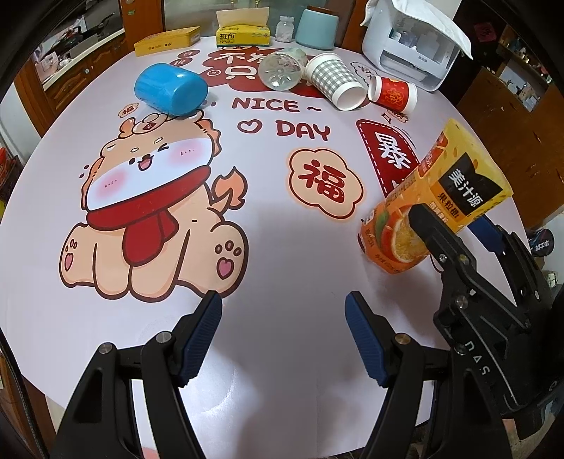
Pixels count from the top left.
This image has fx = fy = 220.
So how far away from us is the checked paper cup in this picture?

About 23.9 centimeters.

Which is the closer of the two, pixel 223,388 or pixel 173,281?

Pixel 223,388.

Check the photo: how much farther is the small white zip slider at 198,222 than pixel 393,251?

No small white zip slider in this image.

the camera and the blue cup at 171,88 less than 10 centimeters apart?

No.

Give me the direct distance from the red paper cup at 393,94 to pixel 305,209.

About 28.7 centimeters.

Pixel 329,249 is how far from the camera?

About 18.2 centimeters.

